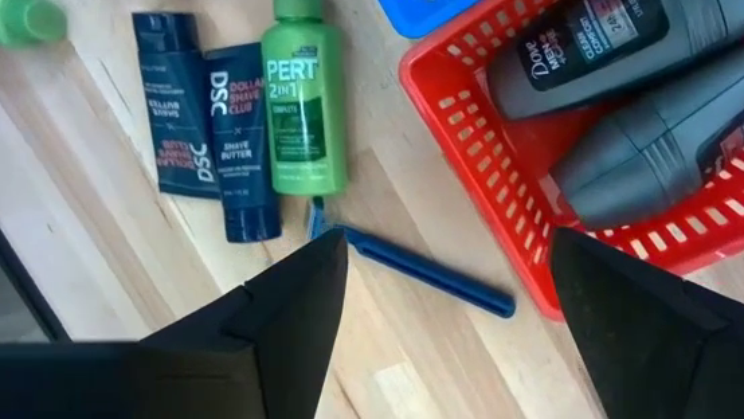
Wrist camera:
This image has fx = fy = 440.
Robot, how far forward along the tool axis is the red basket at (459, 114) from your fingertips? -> Approx. 7.7 cm.
